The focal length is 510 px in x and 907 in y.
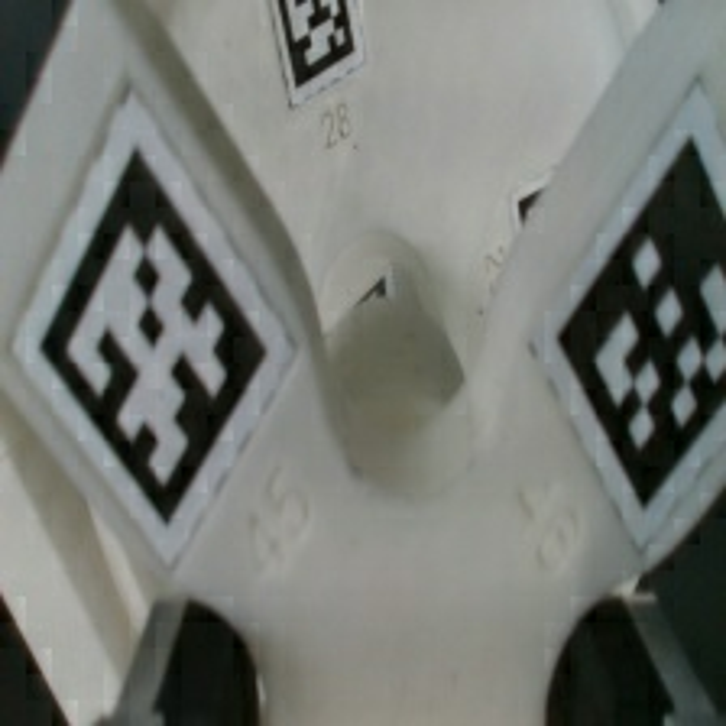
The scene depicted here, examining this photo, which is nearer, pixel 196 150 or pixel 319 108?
pixel 196 150

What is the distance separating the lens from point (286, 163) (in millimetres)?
167

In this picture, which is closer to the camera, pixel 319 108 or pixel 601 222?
pixel 601 222

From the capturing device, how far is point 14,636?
0.193 m

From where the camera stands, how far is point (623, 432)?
0.185 feet

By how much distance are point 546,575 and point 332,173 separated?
0.122m

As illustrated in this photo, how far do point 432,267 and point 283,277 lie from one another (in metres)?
0.121

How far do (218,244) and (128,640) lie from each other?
0.155m

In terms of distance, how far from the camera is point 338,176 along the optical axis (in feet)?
0.553

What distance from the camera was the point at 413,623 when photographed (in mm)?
62

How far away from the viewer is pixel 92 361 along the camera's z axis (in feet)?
0.175

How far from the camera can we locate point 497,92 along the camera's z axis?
6.53 inches

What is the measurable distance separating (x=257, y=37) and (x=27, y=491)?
0.106 meters

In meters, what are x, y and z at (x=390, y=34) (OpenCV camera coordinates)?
(0.007, -0.057, 0.162)

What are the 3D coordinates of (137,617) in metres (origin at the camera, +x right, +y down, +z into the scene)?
(-0.081, 0.051, 0.180)

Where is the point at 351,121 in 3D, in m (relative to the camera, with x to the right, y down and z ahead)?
(-0.005, -0.043, 0.166)

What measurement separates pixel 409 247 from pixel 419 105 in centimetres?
2.6

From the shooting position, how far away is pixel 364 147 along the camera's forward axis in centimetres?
16.7

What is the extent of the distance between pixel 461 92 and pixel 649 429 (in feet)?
0.398

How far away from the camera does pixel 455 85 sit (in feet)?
0.542

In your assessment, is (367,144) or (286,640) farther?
(367,144)
